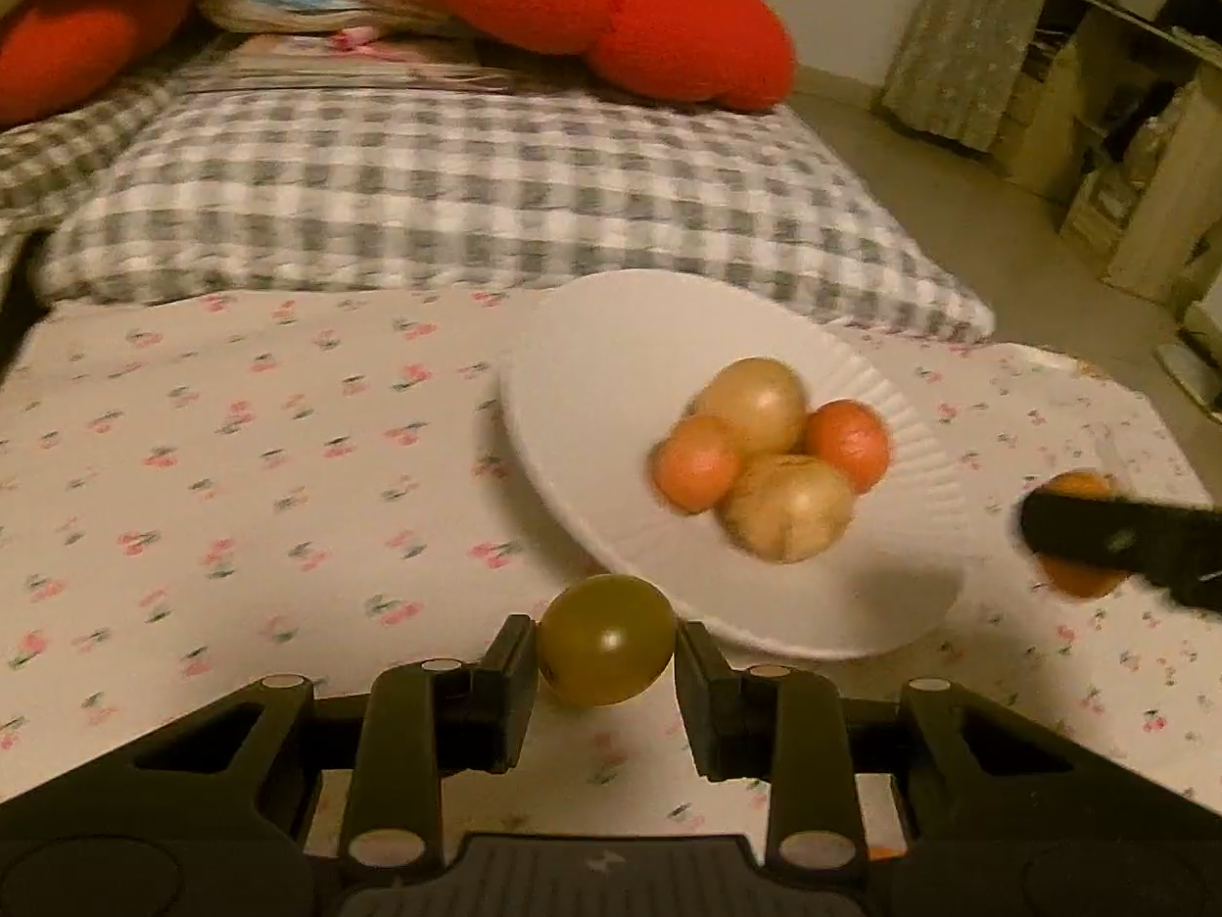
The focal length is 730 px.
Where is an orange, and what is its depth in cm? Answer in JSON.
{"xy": [846, 432], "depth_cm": 30.1}
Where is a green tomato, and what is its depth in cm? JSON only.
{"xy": [606, 636], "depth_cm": 14.6}
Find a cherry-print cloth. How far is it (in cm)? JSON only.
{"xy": [210, 494], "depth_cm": 28.0}
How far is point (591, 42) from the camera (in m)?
0.430
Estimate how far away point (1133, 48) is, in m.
1.541
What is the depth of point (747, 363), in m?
0.309
